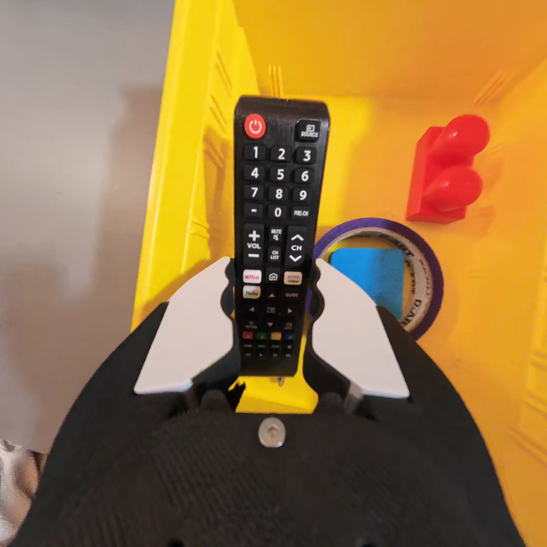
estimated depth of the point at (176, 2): 4in
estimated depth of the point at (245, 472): 2in
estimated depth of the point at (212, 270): 4in
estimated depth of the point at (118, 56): 9in
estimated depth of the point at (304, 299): 5in
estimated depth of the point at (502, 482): 5in
